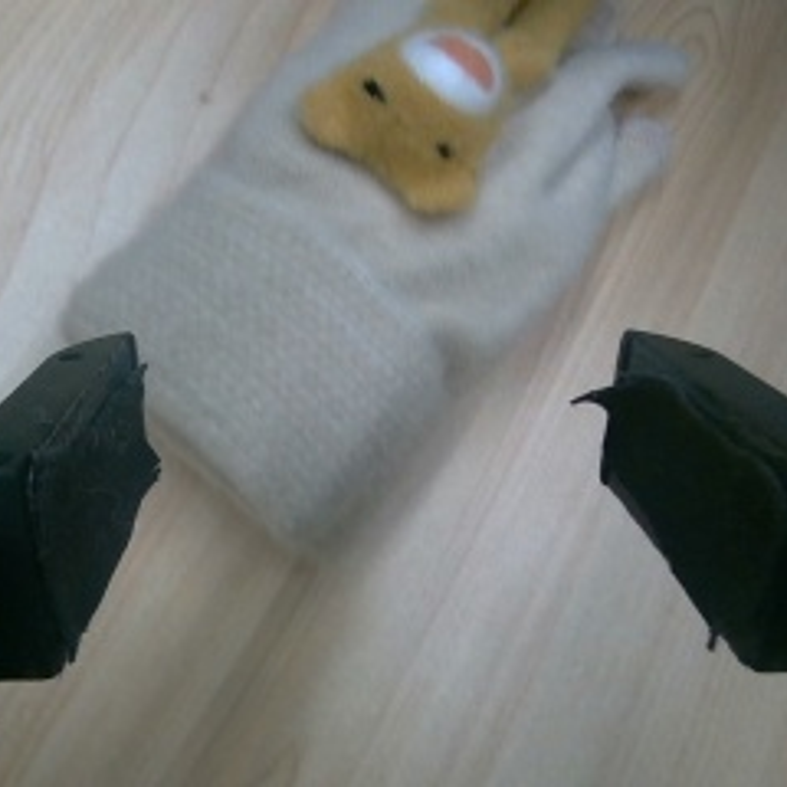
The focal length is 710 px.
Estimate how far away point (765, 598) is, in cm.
7.5
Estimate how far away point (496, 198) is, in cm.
16.2
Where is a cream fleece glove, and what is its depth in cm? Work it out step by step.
Location: (313, 306)
Edges: (261, 95), (515, 332)
Apparent size = √((515 − 261)² + (332 − 95)²) = 347 px
Real size ≈ 7.9 cm
Depth = focal length × real size ÷ apparent size = 710 × 7.9 ÷ 347 = 16.2 cm
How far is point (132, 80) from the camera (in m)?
0.20
